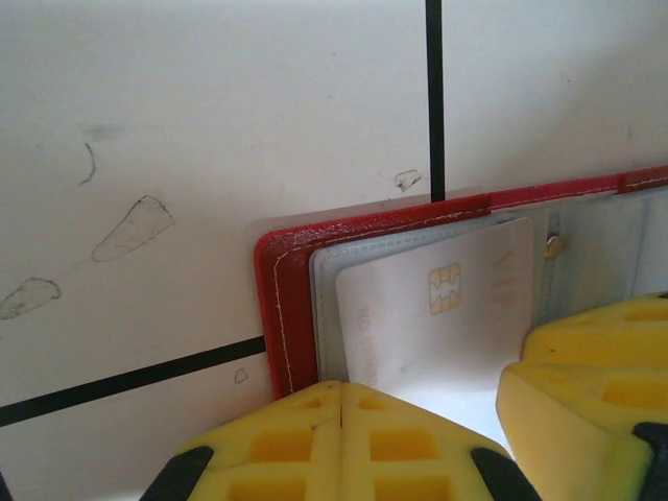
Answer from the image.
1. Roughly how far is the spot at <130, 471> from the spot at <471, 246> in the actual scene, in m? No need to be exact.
0.09m.
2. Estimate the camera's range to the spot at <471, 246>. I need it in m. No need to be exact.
0.10m.
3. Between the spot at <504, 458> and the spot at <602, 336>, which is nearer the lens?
The spot at <504, 458>.
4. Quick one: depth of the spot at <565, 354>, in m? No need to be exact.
0.10m.
